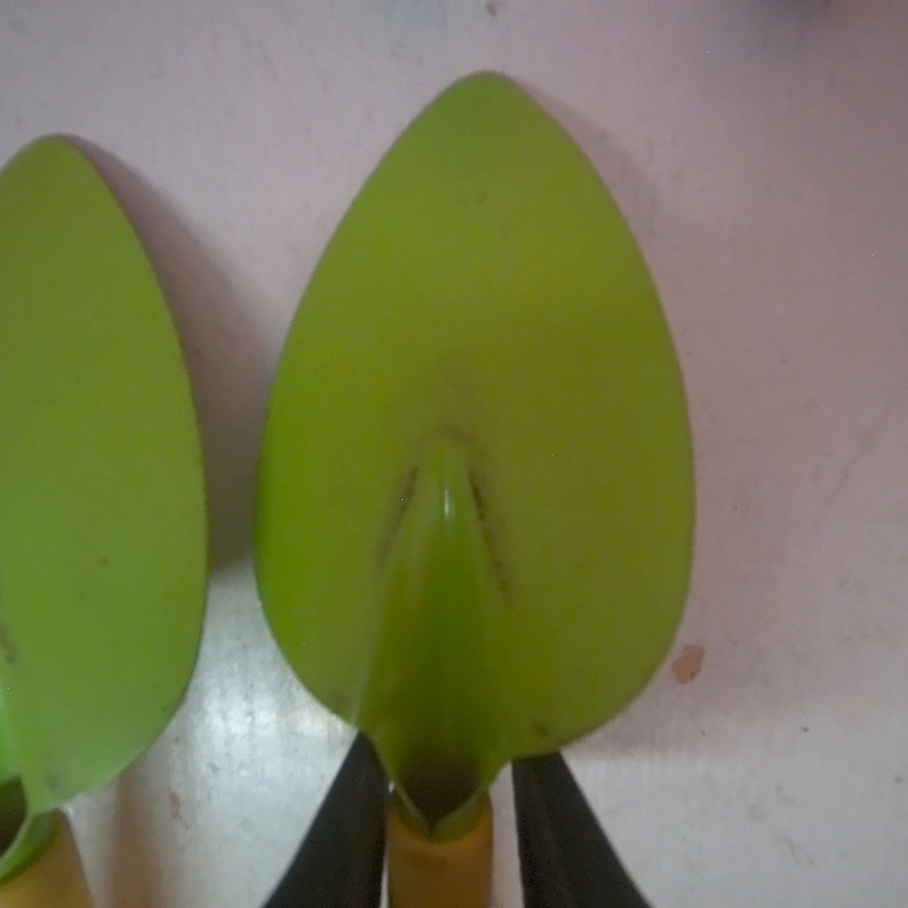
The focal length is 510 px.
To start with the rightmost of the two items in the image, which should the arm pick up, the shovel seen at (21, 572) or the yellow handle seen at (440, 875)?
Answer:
The yellow handle
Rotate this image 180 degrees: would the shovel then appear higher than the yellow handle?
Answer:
No
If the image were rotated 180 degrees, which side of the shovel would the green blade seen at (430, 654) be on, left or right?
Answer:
Left
